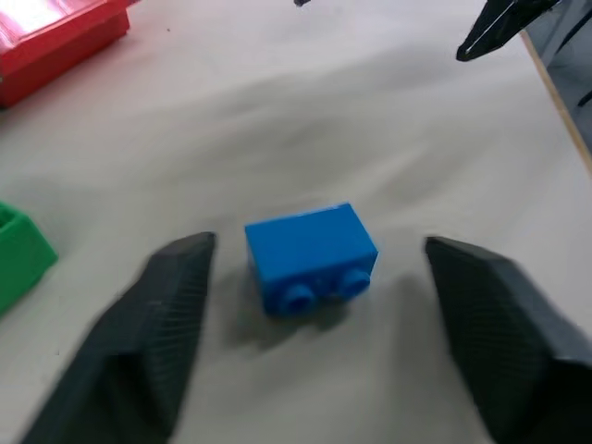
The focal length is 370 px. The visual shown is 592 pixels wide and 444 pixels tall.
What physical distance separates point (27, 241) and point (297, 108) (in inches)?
4.58

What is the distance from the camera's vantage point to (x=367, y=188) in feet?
0.42

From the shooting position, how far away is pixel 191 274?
7.8 cm

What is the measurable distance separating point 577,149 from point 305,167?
0.11 metres

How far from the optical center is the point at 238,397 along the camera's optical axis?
0.08 m

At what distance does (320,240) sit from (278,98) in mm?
103

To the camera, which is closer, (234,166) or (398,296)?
(398,296)

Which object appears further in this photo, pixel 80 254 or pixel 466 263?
pixel 80 254

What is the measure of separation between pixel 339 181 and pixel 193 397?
0.274 ft

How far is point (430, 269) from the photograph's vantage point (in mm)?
96

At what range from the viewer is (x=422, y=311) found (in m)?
0.10

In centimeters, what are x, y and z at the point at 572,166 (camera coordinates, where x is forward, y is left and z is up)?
(13.9, -10.8, 2.3)

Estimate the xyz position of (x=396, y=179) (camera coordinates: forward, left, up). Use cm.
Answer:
(13.2, -3.7, 1.6)

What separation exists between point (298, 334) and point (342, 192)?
54 millimetres

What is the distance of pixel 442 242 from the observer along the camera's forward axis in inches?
3.62

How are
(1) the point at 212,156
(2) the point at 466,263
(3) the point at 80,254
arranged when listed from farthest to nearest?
1. (1) the point at 212,156
2. (3) the point at 80,254
3. (2) the point at 466,263

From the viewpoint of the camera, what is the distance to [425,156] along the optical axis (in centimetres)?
14.1

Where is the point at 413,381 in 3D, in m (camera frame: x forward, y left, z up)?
(0.085, -0.028, -0.037)

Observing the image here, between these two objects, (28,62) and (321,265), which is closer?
(321,265)

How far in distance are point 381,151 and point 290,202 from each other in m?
0.05

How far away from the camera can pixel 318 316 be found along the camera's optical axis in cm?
9.7

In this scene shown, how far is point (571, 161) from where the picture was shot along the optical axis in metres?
0.14

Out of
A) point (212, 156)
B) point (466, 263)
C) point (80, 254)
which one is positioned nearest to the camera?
point (466, 263)
